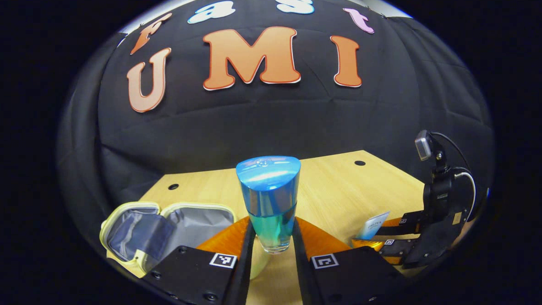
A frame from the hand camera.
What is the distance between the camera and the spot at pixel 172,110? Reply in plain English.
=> The spot at pixel 172,110 is at a depth of 19.7 inches.
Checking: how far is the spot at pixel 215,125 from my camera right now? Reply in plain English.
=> The photo places the spot at pixel 215,125 at a depth of 22.6 inches.
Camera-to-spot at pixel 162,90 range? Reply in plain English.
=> The spot at pixel 162,90 lies at roughly 17.3 inches from the camera.
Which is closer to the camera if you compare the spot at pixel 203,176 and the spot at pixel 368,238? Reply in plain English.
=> Measured from the camera, the closer of the spot at pixel 203,176 and the spot at pixel 368,238 is the spot at pixel 368,238.
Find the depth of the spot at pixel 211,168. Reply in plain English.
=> The z-distance from the camera to the spot at pixel 211,168 is 26.8 inches.
